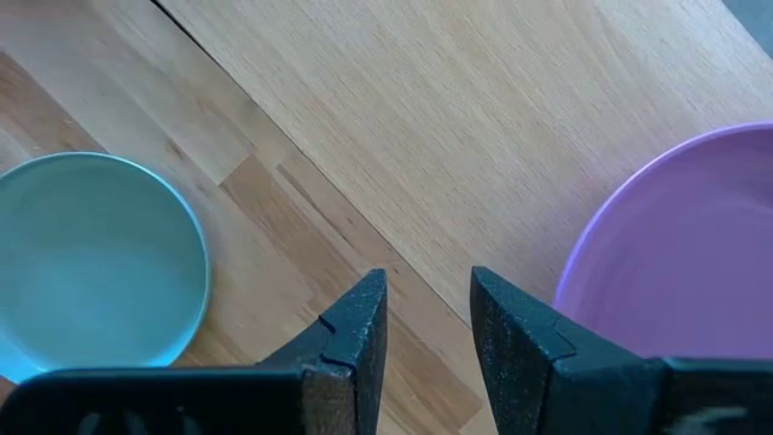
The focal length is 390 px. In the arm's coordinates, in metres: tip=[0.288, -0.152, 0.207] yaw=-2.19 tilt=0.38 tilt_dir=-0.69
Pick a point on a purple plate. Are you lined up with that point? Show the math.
Purple plate: at (676, 253)
Spot straight below the gripper: (412, 261)
Error right in the image ≈ 0.128 m
Error up in the image ≈ 0.003 m
Image right, in the arm's axes = (cos(yaw), sin(yaw)) = (cos(-2.19), sin(-2.19)) = (-0.580, -0.814)
Image up, in the arm's axes = (-sin(yaw), cos(yaw)) = (0.814, -0.580)
Move = error right × image right + error up × image up = 0.128 × (-0.580, -0.814) + 0.003 × (0.814, -0.580) = (-0.072, -0.106) m
New position = tip + move = (0.288, -0.152) + (-0.072, -0.106) = (0.216, -0.258) m
Distance to move = √((-0.072)² + (-0.106)²) = 0.128 m
Lined up (within 0.02 m)? 0.128 ≥ 0.02, so no
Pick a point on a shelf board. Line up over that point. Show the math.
Shelf board: at (484, 121)
Spot straight below the gripper: (412, 261)
Error right in the image ≈ 0.034 m
Error up in the image ≈ 0.065 m
Image right, in the arm's axes = (cos(yaw), sin(yaw)) = (cos(-2.19), sin(-2.19)) = (-0.580, -0.814)
Image up, in the arm's axes = (-sin(yaw), cos(yaw)) = (0.814, -0.580)
Move = error right × image right + error up × image up = 0.034 × (-0.580, -0.814) + 0.065 × (0.814, -0.580) = (0.033, -0.065) m
New position = tip + move = (0.288, -0.152) + (0.033, -0.065) = (0.321, -0.217) m
Distance to move = √(0.033² + (-0.065)²) = 0.073 m
Lined up to begin with (within 0.02 m)? 0.073 ≥ 0.02, so no
